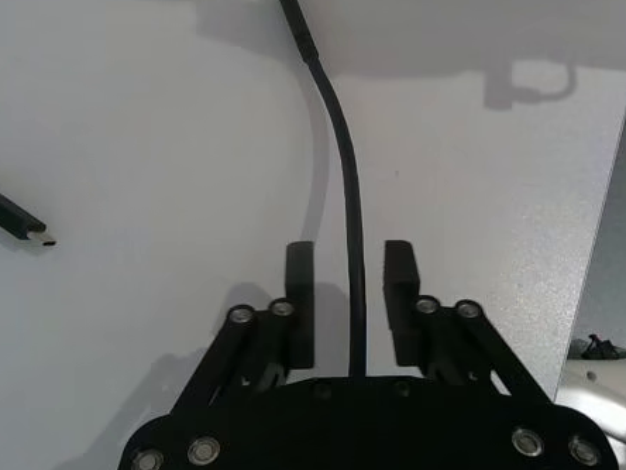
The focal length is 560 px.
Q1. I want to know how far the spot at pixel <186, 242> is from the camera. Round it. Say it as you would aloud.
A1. twenty-two centimetres

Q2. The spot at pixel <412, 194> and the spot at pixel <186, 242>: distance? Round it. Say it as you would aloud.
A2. nine centimetres

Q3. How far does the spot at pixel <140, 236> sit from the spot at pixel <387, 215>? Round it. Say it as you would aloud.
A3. ten centimetres

